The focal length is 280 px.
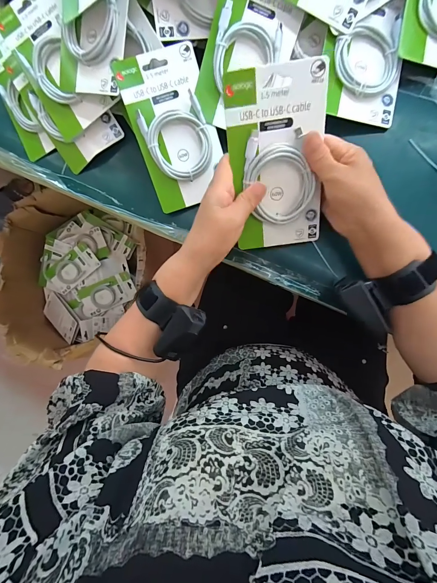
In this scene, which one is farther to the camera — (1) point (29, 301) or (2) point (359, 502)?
(1) point (29, 301)

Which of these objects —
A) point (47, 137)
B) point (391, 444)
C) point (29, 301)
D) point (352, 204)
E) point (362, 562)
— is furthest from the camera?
point (29, 301)

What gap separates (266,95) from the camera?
0.274 metres

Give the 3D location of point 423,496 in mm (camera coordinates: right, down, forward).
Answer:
(126, 126, 173)

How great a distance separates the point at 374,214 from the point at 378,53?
230 mm

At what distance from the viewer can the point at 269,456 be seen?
231 millimetres

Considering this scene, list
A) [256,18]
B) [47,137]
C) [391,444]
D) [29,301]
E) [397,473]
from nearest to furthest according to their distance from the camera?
[397,473] < [391,444] < [256,18] < [47,137] < [29,301]

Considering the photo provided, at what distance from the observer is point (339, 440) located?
22.9cm

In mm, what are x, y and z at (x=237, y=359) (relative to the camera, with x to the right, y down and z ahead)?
(30, 107, 444)

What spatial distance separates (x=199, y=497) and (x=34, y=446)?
0.521ft

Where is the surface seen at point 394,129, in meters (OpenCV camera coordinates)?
(0.219, -0.201, 0.350)

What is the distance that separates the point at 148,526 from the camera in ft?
0.575

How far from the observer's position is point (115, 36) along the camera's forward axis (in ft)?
1.088

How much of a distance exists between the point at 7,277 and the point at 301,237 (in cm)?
92.1

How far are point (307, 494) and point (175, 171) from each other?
0.364 metres

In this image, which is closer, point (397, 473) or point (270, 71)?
point (397, 473)

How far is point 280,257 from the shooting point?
37.6 centimetres

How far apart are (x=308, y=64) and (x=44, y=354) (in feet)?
3.016

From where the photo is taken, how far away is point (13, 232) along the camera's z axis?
0.855 metres

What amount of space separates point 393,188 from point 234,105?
0.242m

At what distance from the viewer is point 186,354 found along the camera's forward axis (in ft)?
2.028

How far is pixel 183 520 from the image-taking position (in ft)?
0.598

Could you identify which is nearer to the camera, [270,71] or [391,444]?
[391,444]
